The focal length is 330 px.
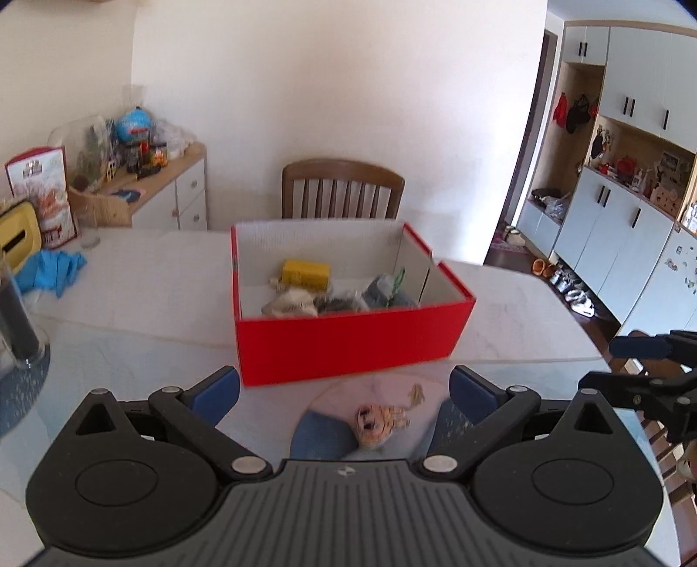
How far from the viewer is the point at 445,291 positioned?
0.432 meters

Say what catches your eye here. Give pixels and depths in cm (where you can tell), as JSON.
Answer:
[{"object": "snack bag", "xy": [42, 196]}, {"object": "blue glove", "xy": [54, 268]}, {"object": "white table", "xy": [130, 305], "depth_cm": 43.1}, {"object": "red box", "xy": [348, 340], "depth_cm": 34.5}, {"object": "yellow holder", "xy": [15, 240]}, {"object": "small orange striped toy", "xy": [376, 421], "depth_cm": 31.4}]

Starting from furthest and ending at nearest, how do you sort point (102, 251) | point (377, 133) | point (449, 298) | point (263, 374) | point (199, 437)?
1. point (377, 133)
2. point (102, 251)
3. point (449, 298)
4. point (263, 374)
5. point (199, 437)

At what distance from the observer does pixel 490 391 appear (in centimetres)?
9.9

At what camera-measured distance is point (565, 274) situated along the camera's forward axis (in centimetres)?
220.4

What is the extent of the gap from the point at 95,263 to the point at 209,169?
793 millimetres

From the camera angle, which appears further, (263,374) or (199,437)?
(263,374)

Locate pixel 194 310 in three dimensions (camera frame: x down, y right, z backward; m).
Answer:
(0.030, -0.224, -0.449)

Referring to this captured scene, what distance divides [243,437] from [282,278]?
0.250 meters

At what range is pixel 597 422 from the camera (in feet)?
0.205

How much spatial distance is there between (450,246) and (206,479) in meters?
1.507

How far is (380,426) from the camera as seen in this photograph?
12.17 inches

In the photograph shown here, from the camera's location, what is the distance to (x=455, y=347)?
46.1 cm

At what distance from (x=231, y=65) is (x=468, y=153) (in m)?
0.989

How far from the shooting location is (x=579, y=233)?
80.74 inches

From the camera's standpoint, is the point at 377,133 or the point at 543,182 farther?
the point at 543,182

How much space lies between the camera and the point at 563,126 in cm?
226.7

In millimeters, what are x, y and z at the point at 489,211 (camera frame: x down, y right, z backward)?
(-355, 658, -1351)
